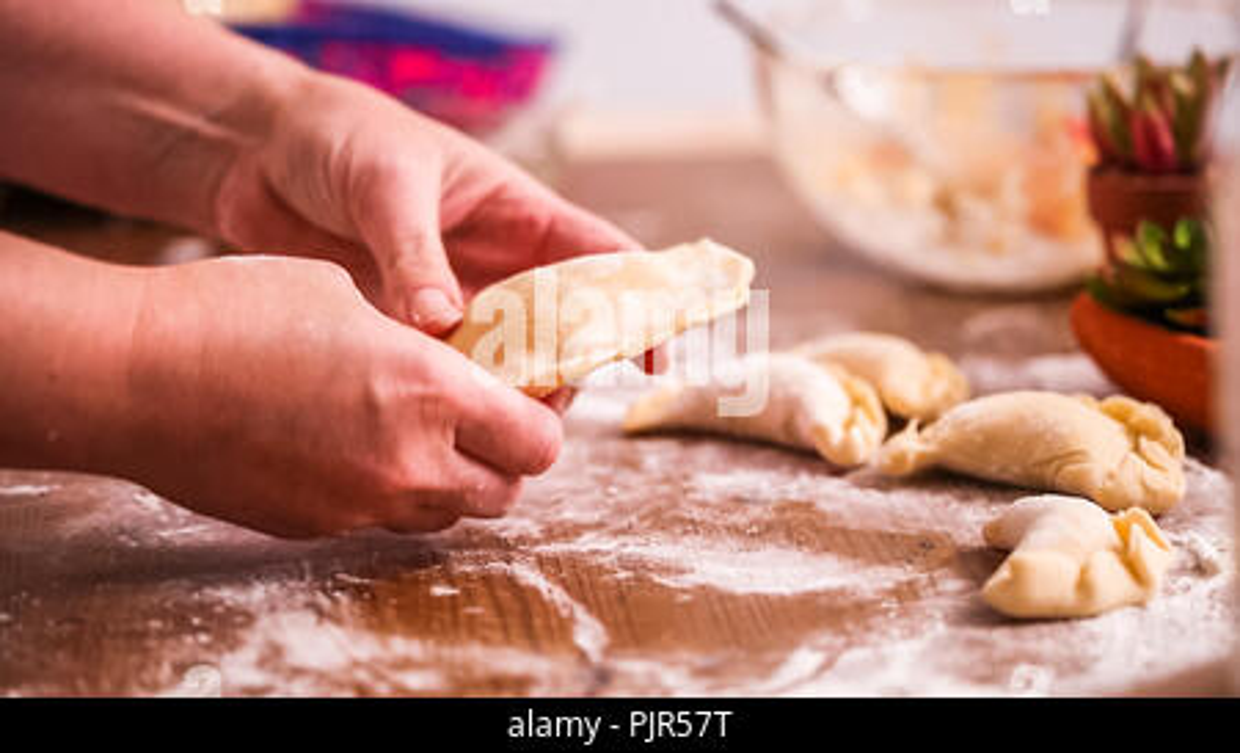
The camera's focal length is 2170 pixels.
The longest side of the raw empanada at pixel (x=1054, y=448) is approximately 94 millimeters.
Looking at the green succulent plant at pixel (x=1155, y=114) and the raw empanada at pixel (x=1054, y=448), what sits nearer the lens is the raw empanada.
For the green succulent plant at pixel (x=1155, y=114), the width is 57 millimeters.
